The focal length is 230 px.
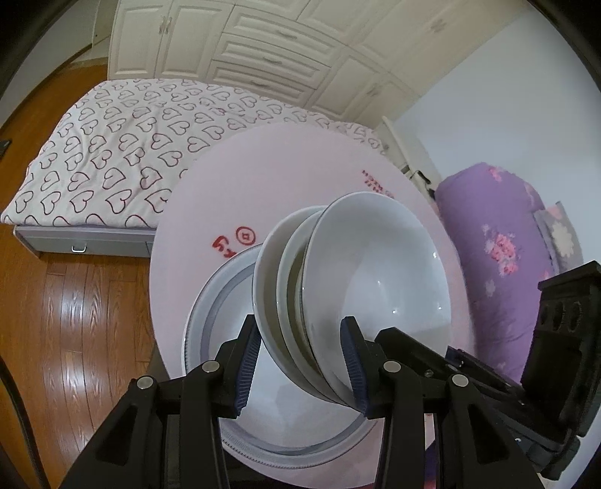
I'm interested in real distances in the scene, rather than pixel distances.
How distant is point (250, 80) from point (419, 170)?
4.275 ft

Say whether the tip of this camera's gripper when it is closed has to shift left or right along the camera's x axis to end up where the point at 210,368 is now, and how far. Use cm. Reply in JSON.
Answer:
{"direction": "left", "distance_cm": 3.4}

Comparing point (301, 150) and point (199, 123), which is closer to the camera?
point (301, 150)

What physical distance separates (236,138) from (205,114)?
0.769 m

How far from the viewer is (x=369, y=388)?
0.072 m

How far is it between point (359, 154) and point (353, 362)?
506mm

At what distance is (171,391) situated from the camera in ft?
0.219

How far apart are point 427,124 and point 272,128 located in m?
1.718

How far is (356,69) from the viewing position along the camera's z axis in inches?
49.42

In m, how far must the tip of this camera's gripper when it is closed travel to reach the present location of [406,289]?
0.089

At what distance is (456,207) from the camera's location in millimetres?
635

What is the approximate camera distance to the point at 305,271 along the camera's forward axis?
0.114 m

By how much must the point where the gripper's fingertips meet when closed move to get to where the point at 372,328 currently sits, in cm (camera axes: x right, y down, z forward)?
(5.1, 1.3, 3.0)

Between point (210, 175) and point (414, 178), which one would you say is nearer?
point (210, 175)

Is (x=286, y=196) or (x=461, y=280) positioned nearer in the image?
(x=286, y=196)

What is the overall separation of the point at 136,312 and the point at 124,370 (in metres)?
0.263

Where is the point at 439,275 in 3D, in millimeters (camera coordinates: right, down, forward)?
(103, 9, 155)

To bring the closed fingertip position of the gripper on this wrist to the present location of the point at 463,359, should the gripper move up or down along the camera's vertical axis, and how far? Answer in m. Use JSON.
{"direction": "down", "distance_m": 0.045}

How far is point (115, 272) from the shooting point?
2.596 ft

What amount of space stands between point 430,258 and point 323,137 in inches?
15.58

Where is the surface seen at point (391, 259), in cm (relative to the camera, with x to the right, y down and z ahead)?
(6.8, -0.2, 16.8)

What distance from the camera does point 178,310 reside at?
220 millimetres

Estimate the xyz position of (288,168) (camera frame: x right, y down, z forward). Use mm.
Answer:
(-22, -155, 369)

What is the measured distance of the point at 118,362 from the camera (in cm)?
69.3

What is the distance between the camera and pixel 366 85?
1.395 meters

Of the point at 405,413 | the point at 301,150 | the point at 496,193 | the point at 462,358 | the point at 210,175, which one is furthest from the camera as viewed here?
the point at 496,193

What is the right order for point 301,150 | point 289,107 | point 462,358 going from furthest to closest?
point 289,107
point 301,150
point 462,358
